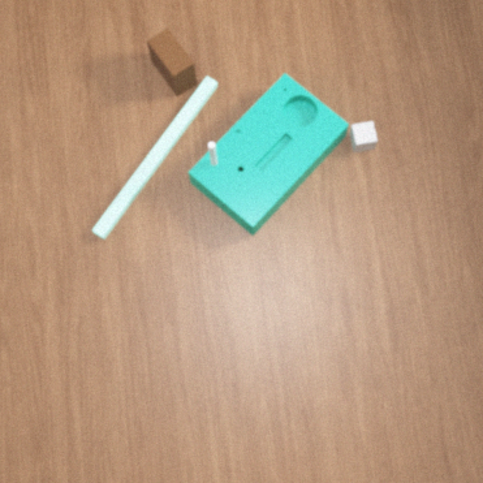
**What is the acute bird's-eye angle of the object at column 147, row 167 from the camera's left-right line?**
Around 56 degrees

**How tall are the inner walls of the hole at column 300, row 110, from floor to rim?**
Around 0.7 inches

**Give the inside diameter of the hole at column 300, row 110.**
Around 1.8 inches

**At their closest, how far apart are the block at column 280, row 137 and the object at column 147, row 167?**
Around 2.0 inches

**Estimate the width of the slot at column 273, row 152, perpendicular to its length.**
Around 0.5 inches

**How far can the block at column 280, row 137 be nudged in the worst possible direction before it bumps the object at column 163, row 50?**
Around 3.7 inches

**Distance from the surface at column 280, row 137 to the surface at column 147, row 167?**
Around 7.3 inches

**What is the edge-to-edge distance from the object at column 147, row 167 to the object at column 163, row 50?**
Around 0.3 inches

